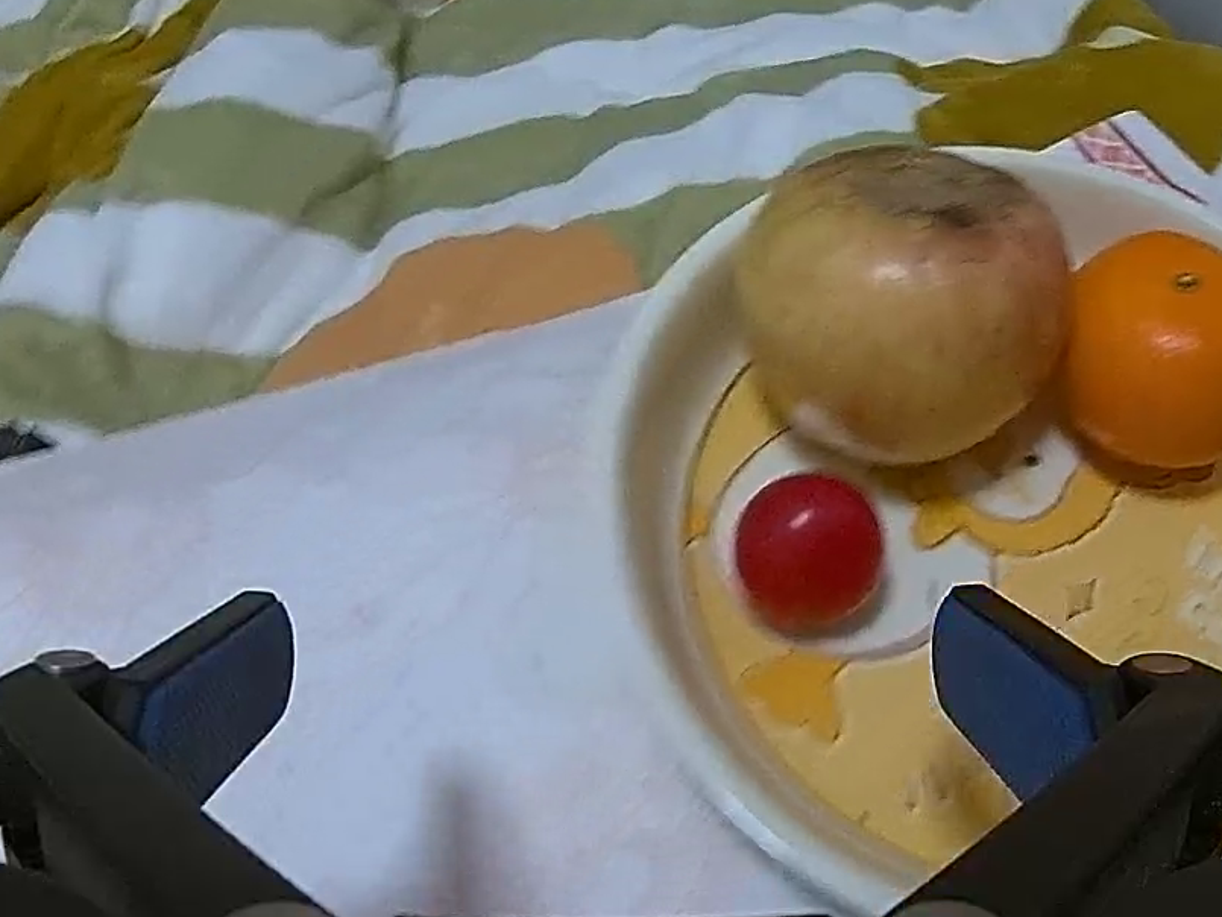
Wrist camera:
Tell me the distance from the viewpoint to the striped flowered quilt at 120,102.
about 60.0 cm
would the small round red tomato at 811,535 be more than 4.5 cm across
nope
I'm wondering how far the small round red tomato at 811,535 is from the striped flowered quilt at 120,102.
about 53.3 cm
